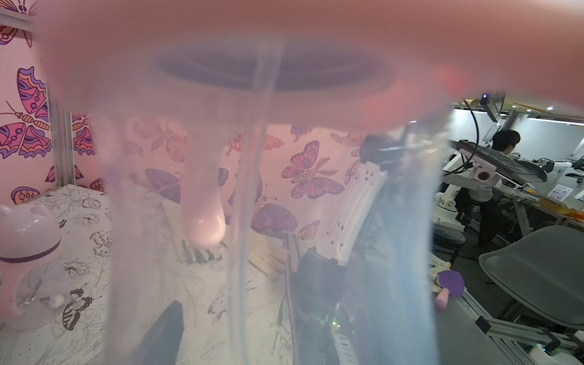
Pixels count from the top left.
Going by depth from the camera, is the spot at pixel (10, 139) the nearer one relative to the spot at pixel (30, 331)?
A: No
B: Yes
A: No
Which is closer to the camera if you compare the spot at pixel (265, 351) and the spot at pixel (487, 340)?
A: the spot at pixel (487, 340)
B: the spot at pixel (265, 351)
B: the spot at pixel (265, 351)
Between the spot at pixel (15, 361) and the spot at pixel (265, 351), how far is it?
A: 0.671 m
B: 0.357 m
B: 0.357 m
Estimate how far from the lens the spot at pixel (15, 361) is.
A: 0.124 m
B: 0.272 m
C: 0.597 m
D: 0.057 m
B: 0.272 m
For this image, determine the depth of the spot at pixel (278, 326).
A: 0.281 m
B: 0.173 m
A: 0.281 m
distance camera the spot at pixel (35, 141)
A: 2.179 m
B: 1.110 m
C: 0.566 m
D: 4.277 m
C: 0.566 m
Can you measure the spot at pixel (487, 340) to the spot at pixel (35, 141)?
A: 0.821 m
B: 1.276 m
B: 1.276 m
